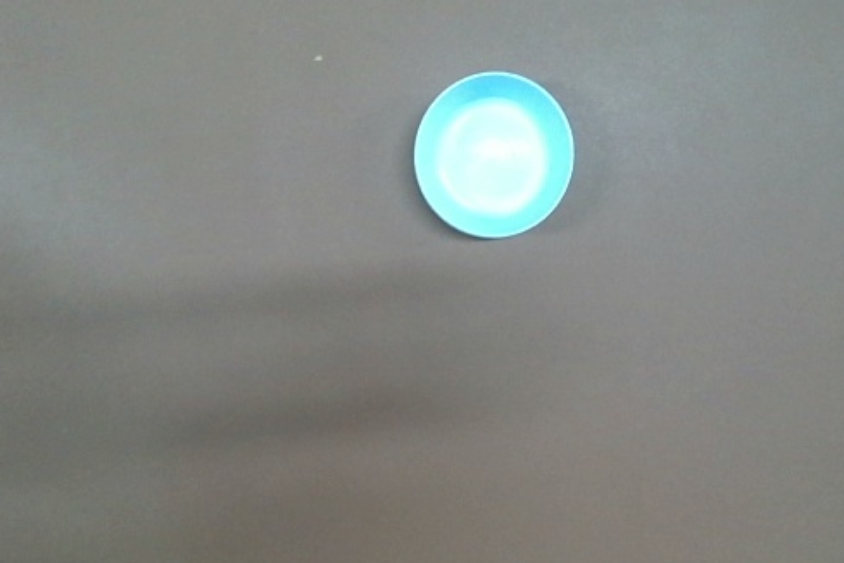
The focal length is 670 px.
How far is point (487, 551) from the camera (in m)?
0.617
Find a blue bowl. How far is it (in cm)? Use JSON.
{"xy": [496, 142], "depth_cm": 53.4}
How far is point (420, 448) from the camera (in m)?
0.596
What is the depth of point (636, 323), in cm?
57.0
